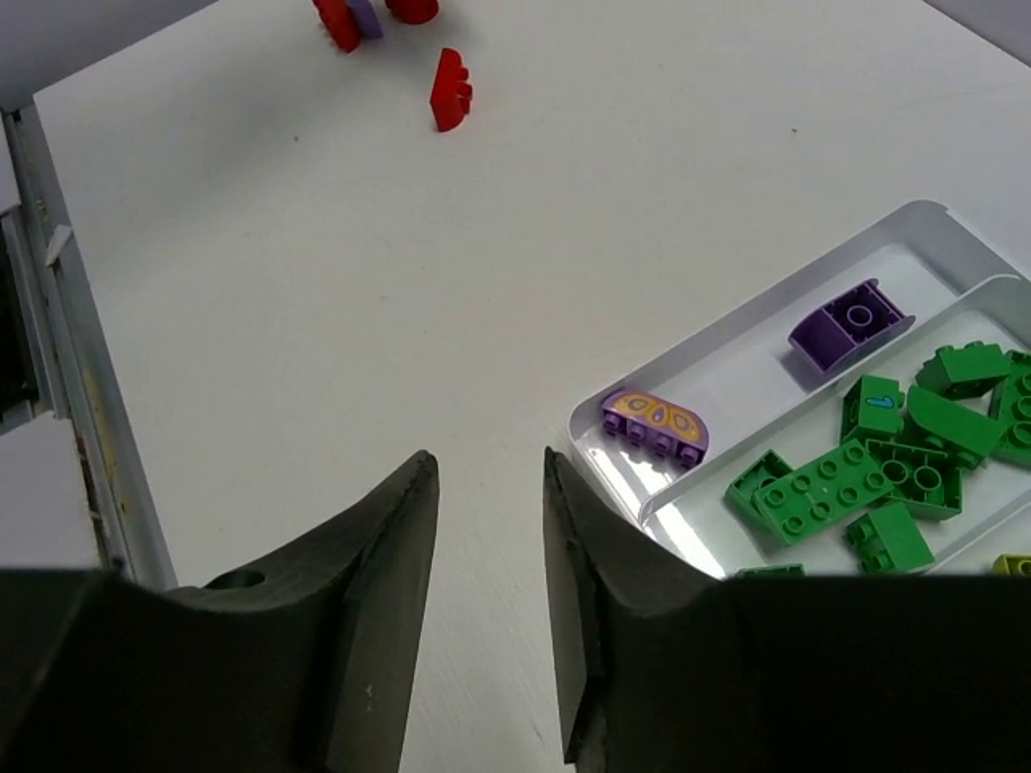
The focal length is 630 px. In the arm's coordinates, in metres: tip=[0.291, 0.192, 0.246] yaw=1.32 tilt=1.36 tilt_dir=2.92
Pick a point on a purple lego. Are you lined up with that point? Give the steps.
Purple lego: pixel (861, 321)
Where the gripper would land if it went straight down: (558, 611)
Offset right in the picture ≈ 0.180 m
Offset up in the picture ≈ 0.150 m
Picture right, in the arm's axes = (cos(yaw), sin(yaw)) = (cos(1.32), sin(1.32)) = (0.248, 0.969)
Picture up, in the arm's axes = (-sin(yaw), cos(yaw)) = (-0.969, 0.248)
Move = offset right × picture right + offset up × picture up = 0.180 × (0.248, 0.969) + 0.150 × (-0.969, 0.248) = (-0.101, 0.212) m
New position = tip + move = (0.291, 0.192) + (-0.101, 0.212) = (0.190, 0.404) m
Distance to move = √((-0.101)² + 0.212²) = 0.235 m
Lined up (within 0.02 m)? 0.235 ≥ 0.02, so no
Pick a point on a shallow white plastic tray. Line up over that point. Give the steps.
Shallow white plastic tray: pixel (738, 374)
Where the gripper would land if it went straight down: (558, 611)
Offset right in the picture ≈ 0.116 m
Offset up in the picture ≈ 0.139 m
Picture right, in the arm's axes = (cos(yaw), sin(yaw)) = (cos(1.32), sin(1.32)) = (0.248, 0.969)
Picture up, in the arm's axes = (-sin(yaw), cos(yaw)) = (-0.969, 0.248)
Move = offset right × picture right + offset up × picture up = 0.116 × (0.248, 0.969) + 0.139 × (-0.969, 0.248) = (-0.106, 0.147) m
New position = tip + move = (0.291, 0.192) + (-0.106, 0.147) = (0.185, 0.339) m
Distance to move = √((-0.106)² + 0.147²) = 0.181 m
Lined up before the move (within 0.02 m)? 0.181 ≥ 0.02, so no
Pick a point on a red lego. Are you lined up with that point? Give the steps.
Red lego: pixel (453, 89)
Where the gripper would land if it went straight down: (558, 611)
Offset right in the picture ≈ -0.072 m
Offset up in the picture ≈ 0.394 m
Picture right, in the arm's axes = (cos(yaw), sin(yaw)) = (cos(1.32), sin(1.32)) = (0.248, 0.969)
Picture up, in the arm's axes = (-sin(yaw), cos(yaw)) = (-0.969, 0.248)
Move = offset right × picture right + offset up × picture up = -0.072 × (0.248, 0.969) + 0.394 × (-0.969, 0.248) = (-0.400, 0.028) m
New position = tip + move = (0.291, 0.192) + (-0.400, 0.028) = (-0.109, 0.220) m
Distance to move = √((-0.400)² + 0.028²) = 0.401 m
Lined up (within 0.02 m)? 0.401 ≥ 0.02, so no
